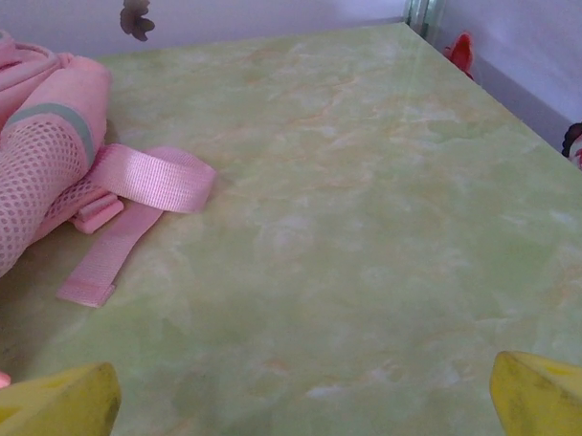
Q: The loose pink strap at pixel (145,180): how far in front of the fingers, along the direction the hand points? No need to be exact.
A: Still 11 centimetres.
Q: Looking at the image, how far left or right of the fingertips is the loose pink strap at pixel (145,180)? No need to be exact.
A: Something like 8 centimetres to the left.
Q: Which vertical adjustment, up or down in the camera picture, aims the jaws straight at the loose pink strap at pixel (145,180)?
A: I'd say up.
